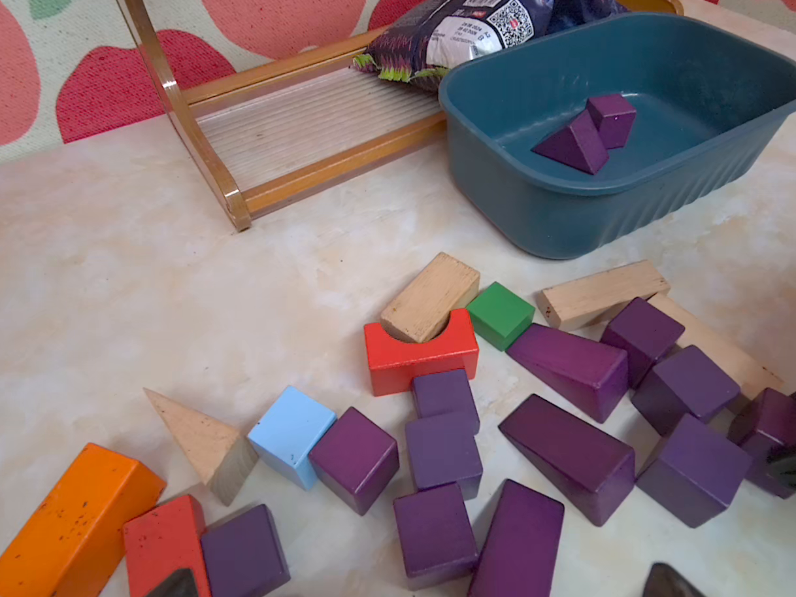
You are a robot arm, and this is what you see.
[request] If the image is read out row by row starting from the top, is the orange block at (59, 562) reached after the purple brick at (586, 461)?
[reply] yes
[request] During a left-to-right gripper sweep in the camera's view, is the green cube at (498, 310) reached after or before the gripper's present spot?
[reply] after
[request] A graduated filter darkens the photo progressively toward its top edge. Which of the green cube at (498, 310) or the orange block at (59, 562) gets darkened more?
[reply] the green cube
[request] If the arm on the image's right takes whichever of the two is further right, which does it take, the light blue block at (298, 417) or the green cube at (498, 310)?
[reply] the green cube
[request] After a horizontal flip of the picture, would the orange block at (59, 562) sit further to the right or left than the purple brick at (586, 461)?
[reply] right
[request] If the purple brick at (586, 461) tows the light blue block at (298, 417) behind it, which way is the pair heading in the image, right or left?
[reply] right
